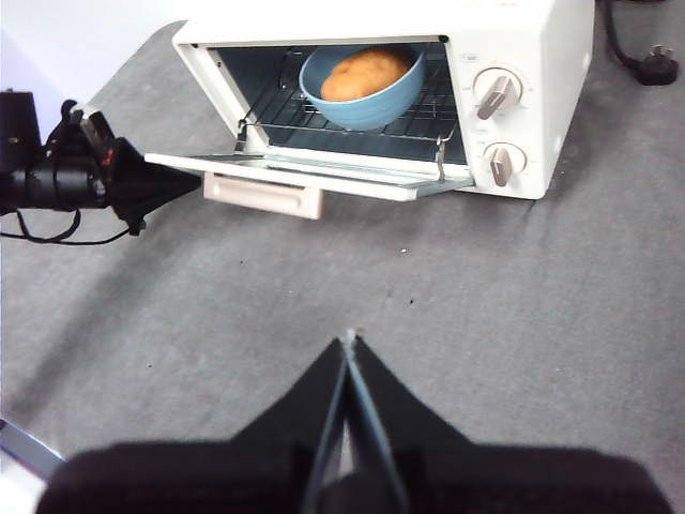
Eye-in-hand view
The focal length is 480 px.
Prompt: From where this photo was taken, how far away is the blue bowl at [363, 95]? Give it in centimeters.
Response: About 43.4 centimeters

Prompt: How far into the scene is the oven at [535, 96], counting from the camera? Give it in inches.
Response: About 14.3 inches

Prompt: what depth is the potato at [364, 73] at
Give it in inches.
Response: About 17.0 inches

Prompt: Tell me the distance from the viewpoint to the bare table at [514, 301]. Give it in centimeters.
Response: About 43.4 centimeters

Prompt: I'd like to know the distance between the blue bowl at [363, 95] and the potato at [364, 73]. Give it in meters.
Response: About 0.020 meters

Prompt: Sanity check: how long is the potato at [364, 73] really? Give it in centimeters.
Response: About 8.6 centimeters

